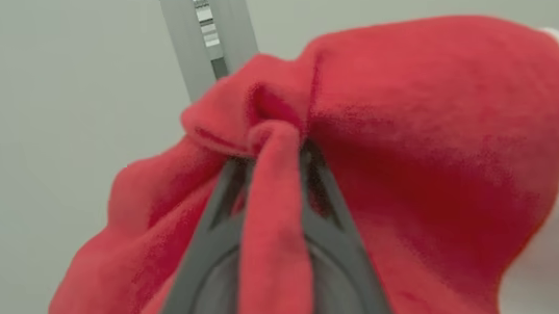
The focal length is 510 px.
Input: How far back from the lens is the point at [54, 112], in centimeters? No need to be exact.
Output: Approximately 47 cm
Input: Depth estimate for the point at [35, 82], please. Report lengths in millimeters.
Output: Approximately 455 mm
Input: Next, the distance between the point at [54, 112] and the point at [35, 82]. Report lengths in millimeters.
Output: Approximately 32 mm
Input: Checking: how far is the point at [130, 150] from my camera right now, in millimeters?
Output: Approximately 494 mm
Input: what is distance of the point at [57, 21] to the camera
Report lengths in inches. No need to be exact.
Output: Approximately 18 in
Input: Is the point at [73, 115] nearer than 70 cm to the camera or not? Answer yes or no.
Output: Yes
